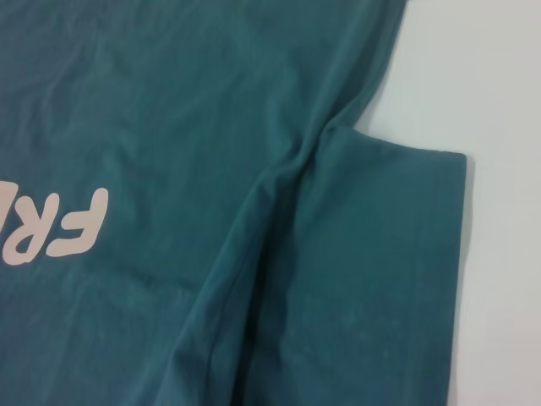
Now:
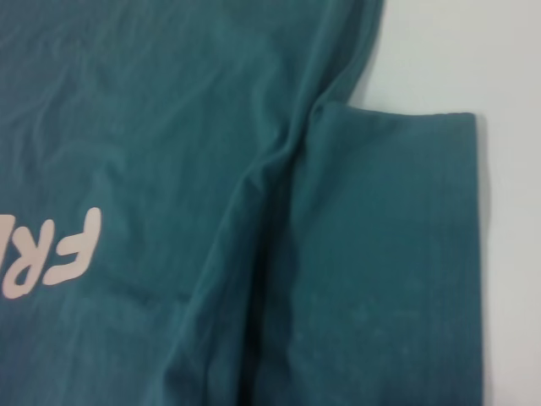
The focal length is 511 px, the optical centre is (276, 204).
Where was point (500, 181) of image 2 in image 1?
[482, 218]
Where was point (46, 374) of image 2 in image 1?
[45, 341]
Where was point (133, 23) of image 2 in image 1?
[152, 13]
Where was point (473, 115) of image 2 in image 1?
[465, 156]
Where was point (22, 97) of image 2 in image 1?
[31, 67]
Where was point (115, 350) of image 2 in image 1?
[116, 326]
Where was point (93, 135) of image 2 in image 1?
[104, 118]
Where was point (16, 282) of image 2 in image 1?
[17, 250]
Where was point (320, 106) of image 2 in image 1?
[331, 127]
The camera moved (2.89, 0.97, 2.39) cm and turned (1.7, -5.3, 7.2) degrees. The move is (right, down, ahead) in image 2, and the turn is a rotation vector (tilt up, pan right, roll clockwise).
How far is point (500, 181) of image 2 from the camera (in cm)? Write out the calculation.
In image 1: (482, 218)
Lens distortion: small
Without the rotation = (482, 218) rotated by (-1.7, 5.3, -7.2) degrees = (540, 204)
Disparity in x = 540 − 500 = 40 px
Pixels from centre = 540 − 276 = 264 px
Depth = (focal length × move right − pixels from centre × move ahead) / disparity = (511 × 2.89 − 264 × 2.39) / 40 = (1476.79 − 630.96) / 40 = 845.83 / 40 = 21.1 cm
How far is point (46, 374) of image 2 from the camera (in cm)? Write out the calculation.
In image 1: (45, 341)
Lens distortion: small
Without the rotation = (45, 341) rotated by (-1.7, 5.3, -7.2) degrees = (117, 377)
Disparity in x = 117 − 46 = 71 px
Pixels from centre = 117 − 276 = -159 px
Depth = (focal length × move right − pixels from centre × move ahead) / disparity = (511 × 2.89 − (-159) × 2.39) / 71 = (1476.79 − (-380.01)) / 71 = 1856.8 / 71 = 26.2 cm
